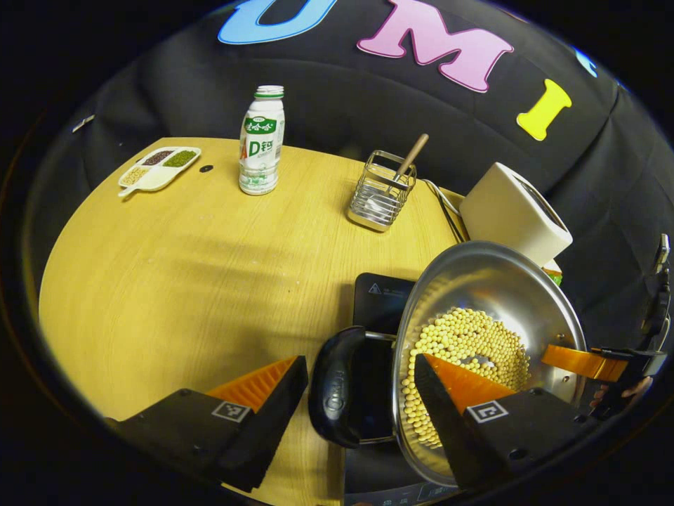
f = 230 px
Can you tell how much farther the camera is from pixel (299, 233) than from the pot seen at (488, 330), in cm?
10.2 cm
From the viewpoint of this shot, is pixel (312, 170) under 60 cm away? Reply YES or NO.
YES
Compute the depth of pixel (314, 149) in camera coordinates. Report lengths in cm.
54.6 cm
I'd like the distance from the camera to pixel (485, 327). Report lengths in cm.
20.7 cm
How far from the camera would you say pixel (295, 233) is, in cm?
30.5 cm
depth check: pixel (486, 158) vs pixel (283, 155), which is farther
pixel (486, 158)
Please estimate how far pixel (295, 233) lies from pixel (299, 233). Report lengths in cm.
0.6 cm
